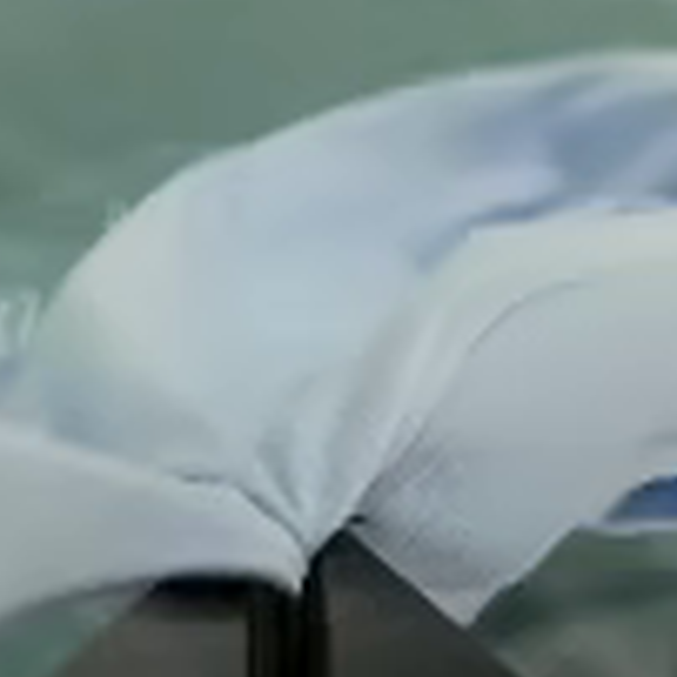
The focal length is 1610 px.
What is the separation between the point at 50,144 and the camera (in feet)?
1.59

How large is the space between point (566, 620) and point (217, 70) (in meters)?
0.25

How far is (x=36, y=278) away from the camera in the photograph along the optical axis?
47.8cm

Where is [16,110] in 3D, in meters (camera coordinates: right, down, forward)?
(-0.096, -0.068, 0.478)

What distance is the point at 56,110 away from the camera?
48.7 centimetres

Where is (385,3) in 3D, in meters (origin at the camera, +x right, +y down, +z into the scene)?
(0.017, -0.120, 0.574)

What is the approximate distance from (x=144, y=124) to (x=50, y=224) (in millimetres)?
48

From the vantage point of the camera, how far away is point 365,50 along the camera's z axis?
56.8 cm

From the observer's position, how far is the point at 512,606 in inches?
23.48

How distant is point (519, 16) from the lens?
24.28 inches

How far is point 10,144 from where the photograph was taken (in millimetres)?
475

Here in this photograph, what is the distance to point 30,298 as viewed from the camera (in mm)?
476

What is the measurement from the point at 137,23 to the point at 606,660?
1.000ft

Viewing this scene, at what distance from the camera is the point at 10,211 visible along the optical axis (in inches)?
18.65

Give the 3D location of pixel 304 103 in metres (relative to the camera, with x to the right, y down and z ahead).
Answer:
(-0.011, -0.080, 0.549)

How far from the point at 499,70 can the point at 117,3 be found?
0.17 m
